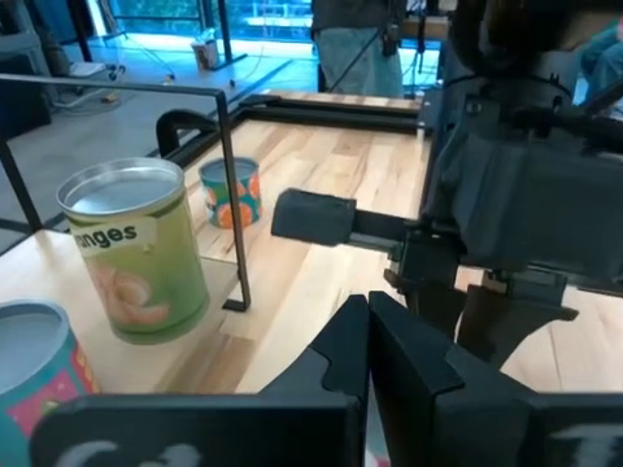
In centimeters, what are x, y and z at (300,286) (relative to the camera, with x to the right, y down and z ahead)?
(-1.0, 4.7, 37.8)

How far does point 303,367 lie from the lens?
66mm

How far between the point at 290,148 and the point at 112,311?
43.0 cm

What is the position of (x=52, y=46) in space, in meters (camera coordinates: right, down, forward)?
(-2.170, -1.575, 3.590)

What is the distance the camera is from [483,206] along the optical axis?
4.96 inches

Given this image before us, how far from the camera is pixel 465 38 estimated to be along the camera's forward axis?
16.4 centimetres

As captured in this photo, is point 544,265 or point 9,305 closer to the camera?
point 544,265

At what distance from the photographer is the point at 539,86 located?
0.164 metres

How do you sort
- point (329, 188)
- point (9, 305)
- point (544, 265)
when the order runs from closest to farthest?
point (544, 265) < point (9, 305) < point (329, 188)

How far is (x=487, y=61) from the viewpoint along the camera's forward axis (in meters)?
0.165

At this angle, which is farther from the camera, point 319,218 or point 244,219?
point 244,219

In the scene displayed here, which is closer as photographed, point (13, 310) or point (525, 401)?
point (525, 401)

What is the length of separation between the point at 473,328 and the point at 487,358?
0.047ft

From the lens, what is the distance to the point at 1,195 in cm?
241.7

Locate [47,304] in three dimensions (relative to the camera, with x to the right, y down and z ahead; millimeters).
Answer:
(-134, 36, 216)

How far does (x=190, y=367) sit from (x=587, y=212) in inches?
10.73

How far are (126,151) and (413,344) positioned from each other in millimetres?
3157

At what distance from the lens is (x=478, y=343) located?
17.8 centimetres

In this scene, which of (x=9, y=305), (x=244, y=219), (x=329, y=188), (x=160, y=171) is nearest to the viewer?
(x=9, y=305)

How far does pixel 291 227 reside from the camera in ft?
0.561

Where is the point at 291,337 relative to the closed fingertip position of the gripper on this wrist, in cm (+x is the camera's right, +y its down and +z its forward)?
(-2.9, 6.1, 21.8)

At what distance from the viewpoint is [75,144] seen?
2997 millimetres

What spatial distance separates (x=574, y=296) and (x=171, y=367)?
1.088 ft

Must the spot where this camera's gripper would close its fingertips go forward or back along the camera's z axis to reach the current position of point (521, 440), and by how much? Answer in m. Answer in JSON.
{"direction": "back", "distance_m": 0.072}

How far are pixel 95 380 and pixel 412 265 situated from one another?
7.14 inches

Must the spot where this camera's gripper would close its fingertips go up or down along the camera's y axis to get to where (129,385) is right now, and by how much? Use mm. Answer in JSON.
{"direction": "down", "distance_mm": 66}

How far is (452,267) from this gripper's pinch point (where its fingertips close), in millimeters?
76
